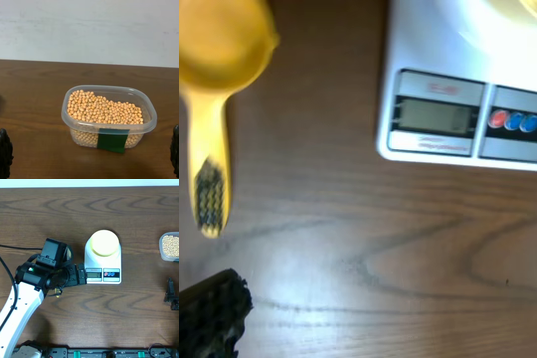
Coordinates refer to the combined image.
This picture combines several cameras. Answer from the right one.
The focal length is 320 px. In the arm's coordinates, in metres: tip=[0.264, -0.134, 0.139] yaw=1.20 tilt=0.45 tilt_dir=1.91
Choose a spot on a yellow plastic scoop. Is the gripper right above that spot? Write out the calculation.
Yellow plastic scoop: at (208, 109)
Going straight down, the gripper lands at: (330, 192)
Offset right in the image: about -0.069 m
Offset up in the image: about 0.057 m
Image right, in the arm's axes = (cos(yaw), sin(yaw)) = (cos(1.20), sin(1.20)) = (0.362, 0.932)
Image up, in the arm's axes = (-sin(yaw), cos(yaw)) = (-0.932, 0.362)
Move = offset right * image right + offset up * image up = -0.069 * (0.362, 0.932) + 0.057 * (-0.932, 0.362) = (-0.078, -0.044) m
New position = tip + move = (0.264, -0.134) + (-0.078, -0.044) = (0.186, -0.178) m
Distance to move = sqrt((-0.078)^2 + (-0.044)^2) = 0.090 m
Lined up (within 0.02 m)? 0.090 >= 0.02, so no
